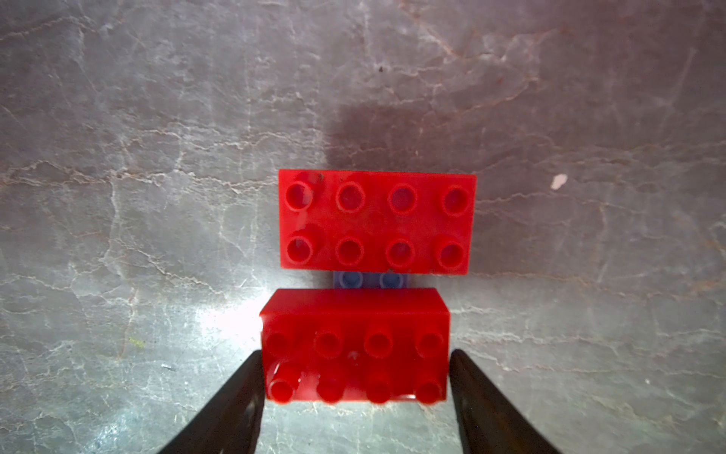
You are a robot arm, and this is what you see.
| depth of the flanked red brick at pixel column 354, row 314 (inches) | 3.4 |
| 3D distance between the flanked red brick at pixel column 354, row 314 and the free red brick at pixel column 377, row 222 (inches) | 1.2 |
| farther-by point column 136, row 117 vs the free red brick at pixel column 377, row 222 (inches) | 1.4 |
| depth of point column 261, row 80 (inches) | 4.5 |
| range to point column 108, row 370 (inches) | 5.5 |
| z offset point column 179, row 358 from point column 277, row 65 (inches) | 1.0 |
| point column 408, row 40 distance to camera (inches) | 4.3 |
